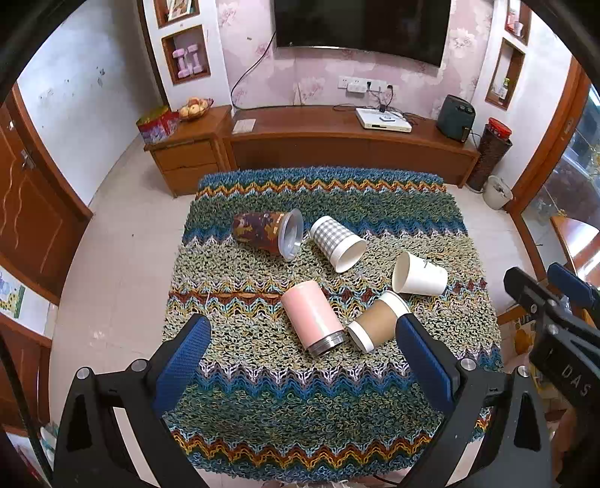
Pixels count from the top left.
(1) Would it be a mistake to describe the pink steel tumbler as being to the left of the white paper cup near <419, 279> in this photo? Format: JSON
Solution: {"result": "no"}
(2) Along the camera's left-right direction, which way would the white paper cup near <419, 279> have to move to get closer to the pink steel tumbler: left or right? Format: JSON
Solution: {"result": "left"}
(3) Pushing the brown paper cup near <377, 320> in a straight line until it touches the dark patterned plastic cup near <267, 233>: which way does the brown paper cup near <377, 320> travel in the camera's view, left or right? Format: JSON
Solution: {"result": "left"}
